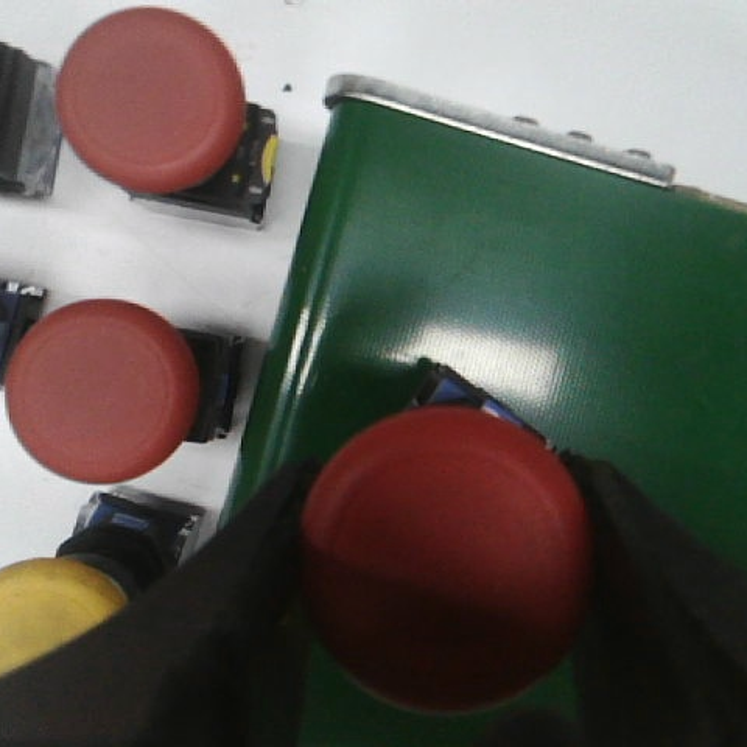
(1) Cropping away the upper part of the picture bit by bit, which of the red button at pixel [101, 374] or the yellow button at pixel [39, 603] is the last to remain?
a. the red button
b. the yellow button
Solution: b
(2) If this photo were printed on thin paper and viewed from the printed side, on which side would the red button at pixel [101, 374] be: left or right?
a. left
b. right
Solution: a
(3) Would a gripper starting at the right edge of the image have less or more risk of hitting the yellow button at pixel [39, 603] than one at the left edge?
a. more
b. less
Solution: b
